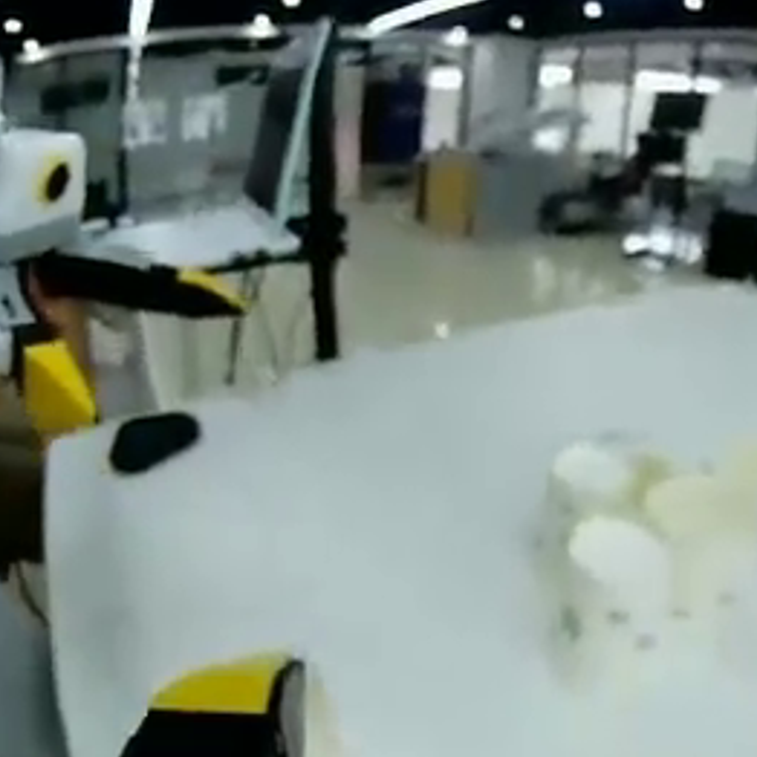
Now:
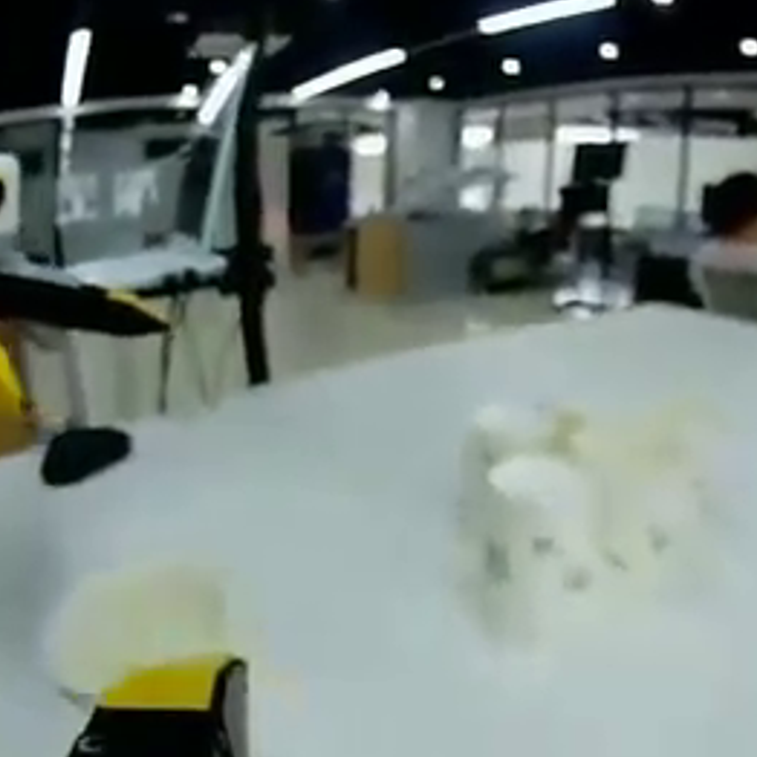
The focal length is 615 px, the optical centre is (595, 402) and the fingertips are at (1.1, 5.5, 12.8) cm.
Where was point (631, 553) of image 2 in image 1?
[699, 601]
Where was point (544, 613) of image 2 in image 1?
[611, 652]
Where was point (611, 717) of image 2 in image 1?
out of view
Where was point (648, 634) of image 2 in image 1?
[708, 679]
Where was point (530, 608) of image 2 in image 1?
[597, 645]
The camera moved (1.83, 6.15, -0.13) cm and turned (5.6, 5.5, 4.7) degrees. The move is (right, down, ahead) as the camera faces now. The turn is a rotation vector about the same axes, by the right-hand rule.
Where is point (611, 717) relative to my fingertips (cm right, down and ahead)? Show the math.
In image 1: out of view, so can't triangulate
Estimated depth ~ 24.6 cm
Right of the camera ~ 0.7 cm
Down from the camera ~ 14.0 cm
Offset = (right, down, depth) - fingertips = (0.7, 14.0, 24.6) - (1.1, 5.5, 12.8) = (-0.4, 8.5, 11.8) cm
Would closing now pinch that exact spot? no
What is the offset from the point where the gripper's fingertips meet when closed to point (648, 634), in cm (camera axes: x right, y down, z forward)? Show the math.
In image 1: (708, 679)
Lens distortion: too large to triangulate
Estimated depth ~ 30.5 cm
Right of the camera ~ 2.8 cm
Down from the camera ~ 12.2 cm
Offset = (right, down, depth) - fingertips = (2.8, 12.2, 30.5) - (1.1, 5.5, 12.8) = (1.7, 6.7, 17.7) cm
Would closing now pinch that exact spot? no
